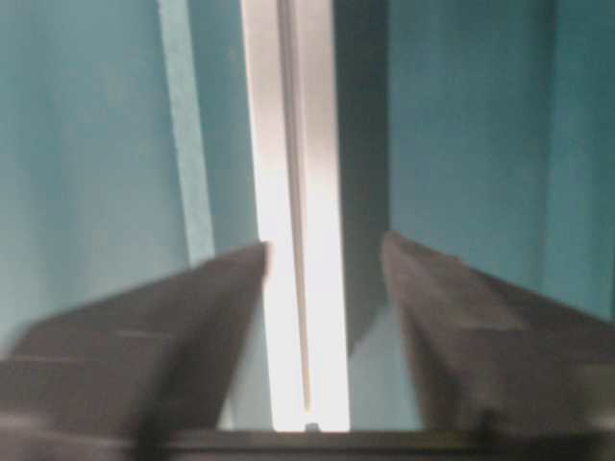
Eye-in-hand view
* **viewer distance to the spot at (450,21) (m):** 0.245
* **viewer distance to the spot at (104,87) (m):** 0.257
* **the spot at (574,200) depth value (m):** 0.261
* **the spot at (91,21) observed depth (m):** 0.249
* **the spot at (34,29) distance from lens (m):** 0.249
